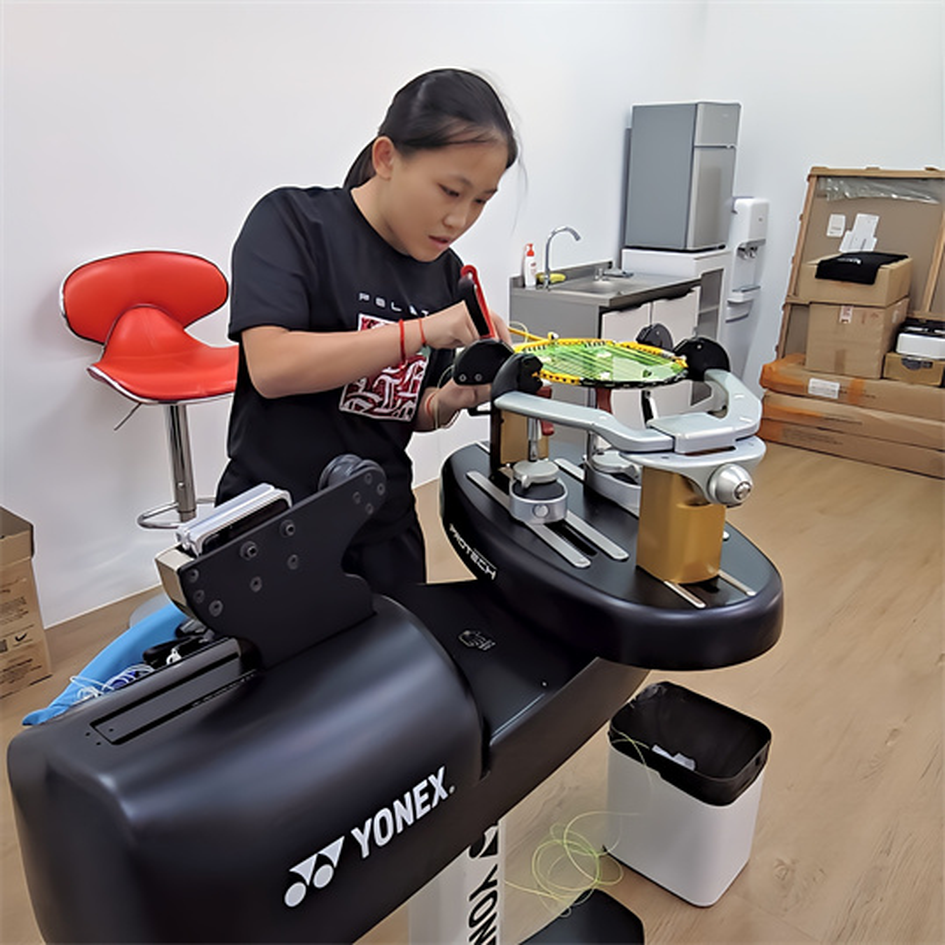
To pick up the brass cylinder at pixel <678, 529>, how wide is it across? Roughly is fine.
About 0.1 meters
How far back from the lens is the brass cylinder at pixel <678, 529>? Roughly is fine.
About 1.5 meters
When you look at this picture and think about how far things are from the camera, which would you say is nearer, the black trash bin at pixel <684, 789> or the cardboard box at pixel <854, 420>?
The black trash bin
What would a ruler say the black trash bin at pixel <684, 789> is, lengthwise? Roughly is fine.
About 0.3 meters
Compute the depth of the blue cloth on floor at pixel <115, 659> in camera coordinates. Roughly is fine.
About 1.9 meters
